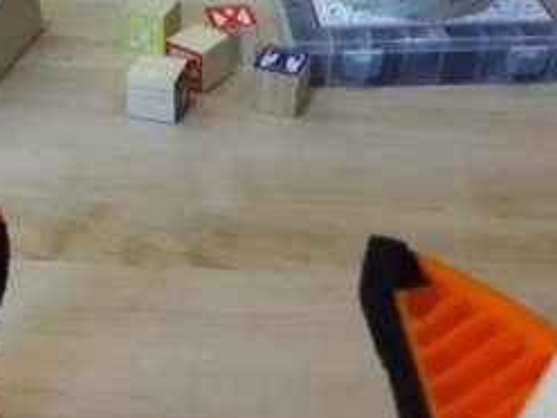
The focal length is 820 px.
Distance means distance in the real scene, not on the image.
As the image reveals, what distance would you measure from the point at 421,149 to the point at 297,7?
0.130 meters

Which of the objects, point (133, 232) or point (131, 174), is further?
point (131, 174)

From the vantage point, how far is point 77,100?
0.503m

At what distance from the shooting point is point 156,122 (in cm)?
48.9

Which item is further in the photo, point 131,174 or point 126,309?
point 131,174

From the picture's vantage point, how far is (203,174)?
0.454 meters

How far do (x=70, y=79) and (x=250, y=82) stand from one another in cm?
11.6

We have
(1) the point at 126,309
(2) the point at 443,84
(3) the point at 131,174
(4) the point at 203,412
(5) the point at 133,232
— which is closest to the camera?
(4) the point at 203,412

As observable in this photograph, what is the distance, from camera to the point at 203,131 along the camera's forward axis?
1.593 feet

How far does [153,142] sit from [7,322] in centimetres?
15.1

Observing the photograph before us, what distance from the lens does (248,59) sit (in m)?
0.547

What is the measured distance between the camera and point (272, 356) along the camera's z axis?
1.188 ft

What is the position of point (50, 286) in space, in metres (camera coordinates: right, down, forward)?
(-0.109, 0.037, 0.382)

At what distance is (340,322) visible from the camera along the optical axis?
1.247 feet

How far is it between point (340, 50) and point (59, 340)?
255 millimetres

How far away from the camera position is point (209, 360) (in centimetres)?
35.8

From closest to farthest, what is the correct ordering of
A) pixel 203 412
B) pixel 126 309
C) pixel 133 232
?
pixel 203 412, pixel 126 309, pixel 133 232

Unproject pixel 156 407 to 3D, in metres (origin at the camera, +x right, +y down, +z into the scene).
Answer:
(-0.051, 0.082, 0.336)

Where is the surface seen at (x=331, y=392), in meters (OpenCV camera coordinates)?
(0.021, 0.077, 0.351)

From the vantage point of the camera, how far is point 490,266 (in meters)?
0.416

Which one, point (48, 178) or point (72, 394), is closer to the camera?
point (72, 394)

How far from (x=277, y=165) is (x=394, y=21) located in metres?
0.134

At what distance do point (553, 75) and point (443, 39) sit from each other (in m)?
0.082
